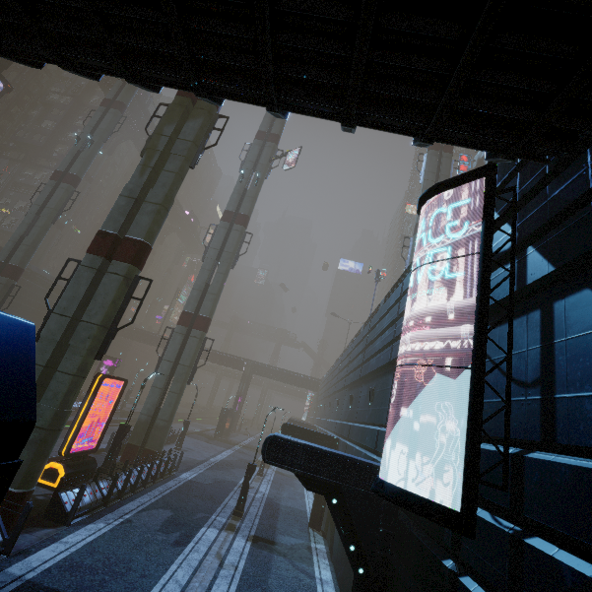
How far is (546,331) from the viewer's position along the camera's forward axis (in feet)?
15.1

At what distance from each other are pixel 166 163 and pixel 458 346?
13.6 meters

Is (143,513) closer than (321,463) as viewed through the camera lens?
No

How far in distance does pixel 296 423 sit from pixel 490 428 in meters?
33.4

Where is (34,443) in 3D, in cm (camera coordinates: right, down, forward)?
(-829, 469, 999)

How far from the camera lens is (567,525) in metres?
3.29

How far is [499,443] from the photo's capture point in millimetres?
5319

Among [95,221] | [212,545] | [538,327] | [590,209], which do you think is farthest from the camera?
[95,221]

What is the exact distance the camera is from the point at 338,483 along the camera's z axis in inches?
310

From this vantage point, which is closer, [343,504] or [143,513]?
[343,504]

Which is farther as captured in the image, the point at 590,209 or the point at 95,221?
the point at 95,221

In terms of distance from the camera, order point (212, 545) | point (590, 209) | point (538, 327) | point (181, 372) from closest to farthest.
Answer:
point (590, 209)
point (538, 327)
point (212, 545)
point (181, 372)

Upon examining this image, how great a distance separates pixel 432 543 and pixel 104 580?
897 centimetres

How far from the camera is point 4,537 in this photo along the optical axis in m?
8.67

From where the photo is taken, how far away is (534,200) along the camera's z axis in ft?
17.6

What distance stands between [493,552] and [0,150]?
77.1 metres

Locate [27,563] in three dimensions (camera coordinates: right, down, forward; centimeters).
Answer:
(-728, 725, 852)

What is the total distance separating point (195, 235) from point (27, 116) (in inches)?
1417

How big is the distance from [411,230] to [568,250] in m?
67.8

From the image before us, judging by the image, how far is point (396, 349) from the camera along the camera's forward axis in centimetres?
1162

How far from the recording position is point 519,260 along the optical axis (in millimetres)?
5343

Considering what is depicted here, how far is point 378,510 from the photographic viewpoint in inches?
302

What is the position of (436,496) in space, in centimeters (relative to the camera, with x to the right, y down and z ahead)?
(271, 387, 607)
